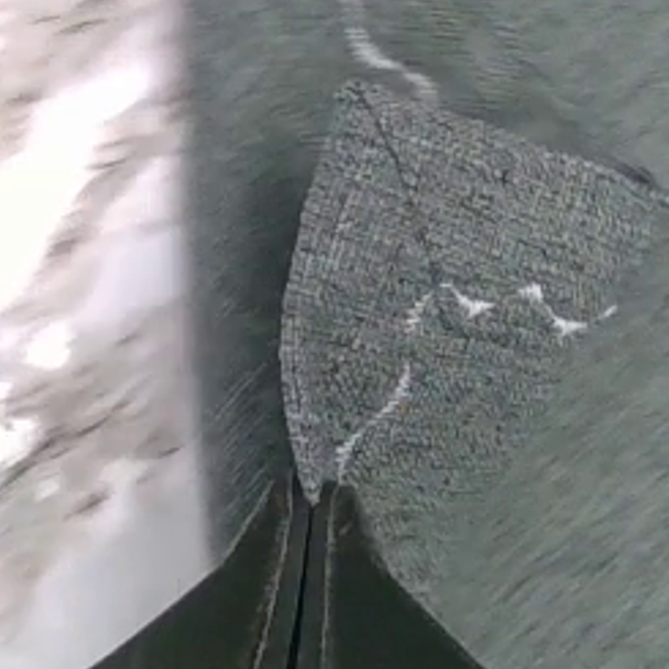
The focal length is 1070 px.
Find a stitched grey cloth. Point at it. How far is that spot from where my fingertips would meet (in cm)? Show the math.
Where the fingertips would meet: pixel (316, 508), depth ≈ 14.9 cm
Stitched grey cloth: pixel (460, 252), depth ≈ 18.0 cm
Forward = object depth − fingertip depth = 18.0 − 14.9 = 3.1 cm
Right of the fingertips ≈ 2.3 cm
Down from the fingertips ≈ -3.9 cm
Straight-line distance = √(forward² + right² + down²) = √(3.1² + 2.3² + (-3.9)²) = 5.5 cm
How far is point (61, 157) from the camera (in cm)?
17.3
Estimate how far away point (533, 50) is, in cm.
18.6
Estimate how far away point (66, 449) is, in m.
0.18
